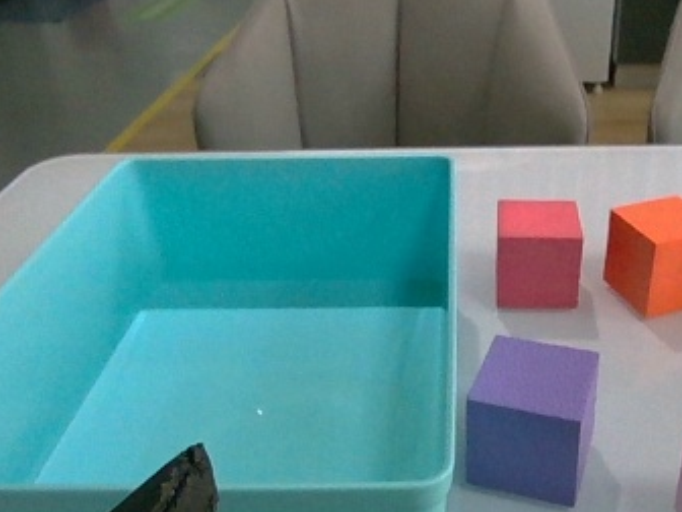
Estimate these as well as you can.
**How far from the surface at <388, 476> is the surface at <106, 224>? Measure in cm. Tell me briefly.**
They're about 25.9 cm apart.

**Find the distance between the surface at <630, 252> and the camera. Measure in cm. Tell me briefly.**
54.6 cm, roughly.

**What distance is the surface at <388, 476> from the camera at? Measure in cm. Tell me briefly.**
Somewhere near 44.1 cm.

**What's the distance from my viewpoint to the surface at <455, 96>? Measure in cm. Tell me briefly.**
I'd say 97.2 cm.

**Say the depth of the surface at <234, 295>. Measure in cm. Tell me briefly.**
It's about 61.8 cm away.

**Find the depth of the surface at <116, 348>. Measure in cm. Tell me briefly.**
56.9 cm from the camera.

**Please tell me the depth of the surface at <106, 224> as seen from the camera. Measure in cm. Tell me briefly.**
Estimated at 56.3 cm.

